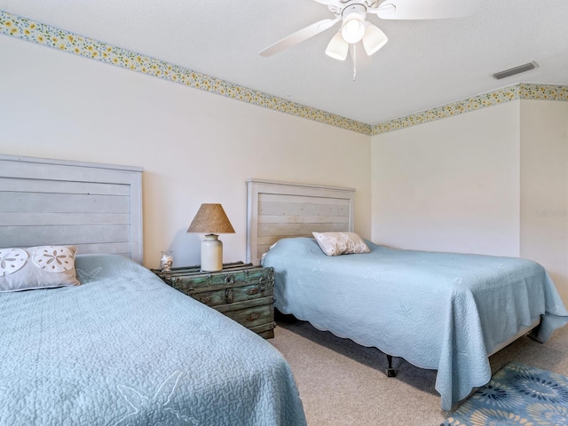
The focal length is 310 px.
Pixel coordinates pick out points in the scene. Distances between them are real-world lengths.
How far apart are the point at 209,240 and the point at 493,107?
3.11 meters

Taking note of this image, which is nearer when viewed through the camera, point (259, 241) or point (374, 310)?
point (374, 310)

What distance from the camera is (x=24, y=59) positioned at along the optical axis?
2.06m

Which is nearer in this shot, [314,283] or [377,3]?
[377,3]

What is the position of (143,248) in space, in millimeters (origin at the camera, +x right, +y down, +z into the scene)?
(-1117, 285, 2482)

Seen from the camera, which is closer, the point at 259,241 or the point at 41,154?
the point at 41,154

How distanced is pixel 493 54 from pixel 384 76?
83 centimetres

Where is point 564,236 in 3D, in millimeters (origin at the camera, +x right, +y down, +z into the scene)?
(2789, 234, 3113)

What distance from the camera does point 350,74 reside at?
2.80 m

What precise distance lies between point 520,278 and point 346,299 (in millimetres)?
1169

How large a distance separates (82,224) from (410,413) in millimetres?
2379

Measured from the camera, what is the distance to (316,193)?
3553mm

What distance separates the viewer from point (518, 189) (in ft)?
9.91

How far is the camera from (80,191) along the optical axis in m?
2.19

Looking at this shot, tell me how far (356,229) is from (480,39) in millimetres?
2399

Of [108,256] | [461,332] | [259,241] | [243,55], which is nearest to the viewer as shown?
[461,332]

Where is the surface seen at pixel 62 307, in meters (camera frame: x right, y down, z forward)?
(-0.89, 0.38, 1.25)

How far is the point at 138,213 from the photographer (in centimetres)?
239

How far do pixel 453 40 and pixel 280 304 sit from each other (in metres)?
2.49

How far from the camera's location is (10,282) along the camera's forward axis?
4.87 ft

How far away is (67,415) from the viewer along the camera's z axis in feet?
1.93

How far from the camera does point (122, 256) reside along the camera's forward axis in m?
2.17

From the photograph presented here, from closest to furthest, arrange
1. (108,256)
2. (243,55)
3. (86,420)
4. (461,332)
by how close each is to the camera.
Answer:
(86,420), (461,332), (108,256), (243,55)
